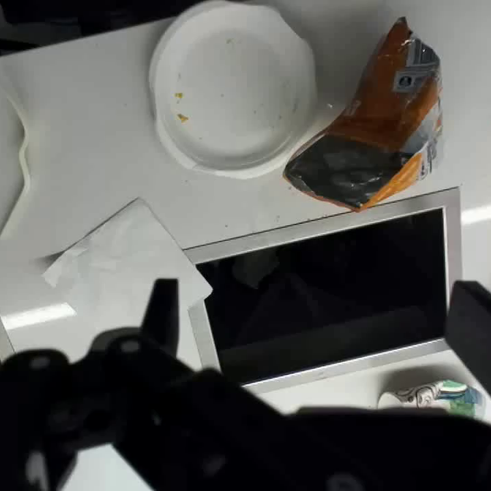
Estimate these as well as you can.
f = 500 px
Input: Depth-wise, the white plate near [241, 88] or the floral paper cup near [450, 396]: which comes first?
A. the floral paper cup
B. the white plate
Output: B
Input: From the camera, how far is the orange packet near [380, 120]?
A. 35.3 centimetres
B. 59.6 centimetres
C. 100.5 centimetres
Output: A
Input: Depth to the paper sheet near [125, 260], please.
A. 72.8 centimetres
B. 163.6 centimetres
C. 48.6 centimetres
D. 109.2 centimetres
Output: C
